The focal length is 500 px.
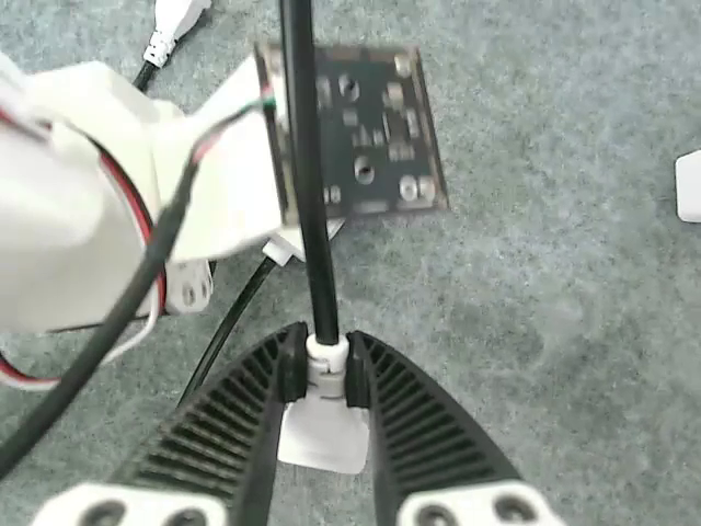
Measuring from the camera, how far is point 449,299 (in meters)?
0.230

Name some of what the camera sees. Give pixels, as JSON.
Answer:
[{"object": "white two-prong plug", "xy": [321, 438]}]

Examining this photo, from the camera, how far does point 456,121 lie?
0.250 meters

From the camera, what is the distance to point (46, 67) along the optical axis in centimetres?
25.7

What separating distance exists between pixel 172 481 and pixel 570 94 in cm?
24.6

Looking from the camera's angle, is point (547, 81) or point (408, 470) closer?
point (408, 470)

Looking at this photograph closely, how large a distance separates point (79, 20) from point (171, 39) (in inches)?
2.23

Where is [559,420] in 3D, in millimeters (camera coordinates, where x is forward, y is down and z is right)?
(217, 70, 93)

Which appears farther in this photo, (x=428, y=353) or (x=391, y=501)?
(x=428, y=353)

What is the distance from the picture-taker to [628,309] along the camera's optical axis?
0.225m

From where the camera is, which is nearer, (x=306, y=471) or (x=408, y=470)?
(x=408, y=470)

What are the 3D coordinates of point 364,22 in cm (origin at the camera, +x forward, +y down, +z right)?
(26.4, -12.5, 1.0)

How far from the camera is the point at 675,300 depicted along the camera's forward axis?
0.739ft

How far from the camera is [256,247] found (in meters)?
0.237

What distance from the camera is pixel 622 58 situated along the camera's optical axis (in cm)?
25.2

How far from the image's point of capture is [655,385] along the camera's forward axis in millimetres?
219

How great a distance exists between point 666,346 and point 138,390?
237 millimetres

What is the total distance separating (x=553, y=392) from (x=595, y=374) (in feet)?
0.067
